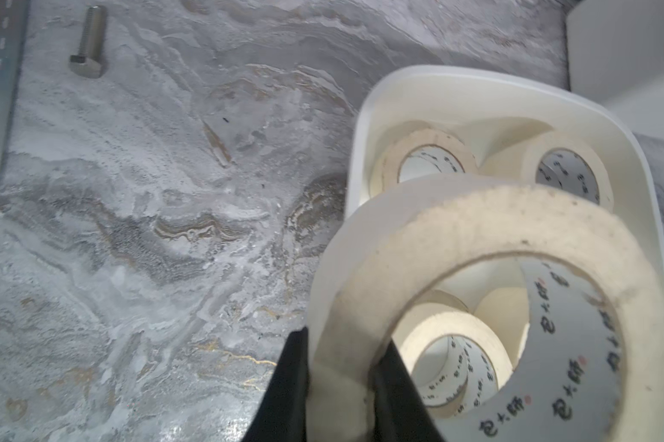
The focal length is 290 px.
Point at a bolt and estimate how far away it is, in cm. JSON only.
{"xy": [84, 63], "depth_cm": 25.5}
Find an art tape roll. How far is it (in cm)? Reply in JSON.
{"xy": [552, 159], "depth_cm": 32.9}
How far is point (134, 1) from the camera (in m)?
0.30
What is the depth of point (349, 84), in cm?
33.5
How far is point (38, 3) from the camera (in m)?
0.28
